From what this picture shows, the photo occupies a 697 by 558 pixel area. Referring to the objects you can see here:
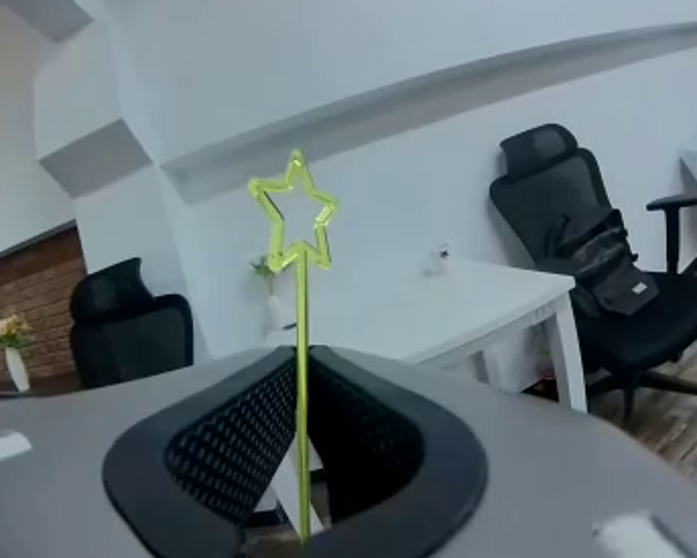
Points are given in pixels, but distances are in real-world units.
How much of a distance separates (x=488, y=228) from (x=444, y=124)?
1.550 ft

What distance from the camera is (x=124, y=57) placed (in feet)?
2.58

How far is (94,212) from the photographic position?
90.3cm

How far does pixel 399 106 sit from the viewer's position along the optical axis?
114.4cm

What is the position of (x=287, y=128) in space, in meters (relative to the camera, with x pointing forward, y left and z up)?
(1.074, 0.230, 0.580)

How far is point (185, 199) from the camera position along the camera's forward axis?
1109mm

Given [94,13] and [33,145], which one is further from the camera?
[33,145]

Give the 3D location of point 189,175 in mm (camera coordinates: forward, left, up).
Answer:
(1102, 652, 407)

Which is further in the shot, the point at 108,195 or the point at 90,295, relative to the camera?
the point at 108,195

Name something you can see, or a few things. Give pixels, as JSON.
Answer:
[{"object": "star stick", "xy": [301, 313]}]

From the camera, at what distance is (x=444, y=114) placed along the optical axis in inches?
45.92

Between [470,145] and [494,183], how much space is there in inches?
7.67

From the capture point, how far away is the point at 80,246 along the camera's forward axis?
1.05 metres

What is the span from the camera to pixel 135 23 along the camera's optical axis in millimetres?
827

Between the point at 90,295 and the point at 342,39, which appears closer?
the point at 90,295

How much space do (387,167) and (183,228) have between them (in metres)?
0.83

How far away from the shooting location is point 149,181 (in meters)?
0.91

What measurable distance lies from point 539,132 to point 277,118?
1085 mm
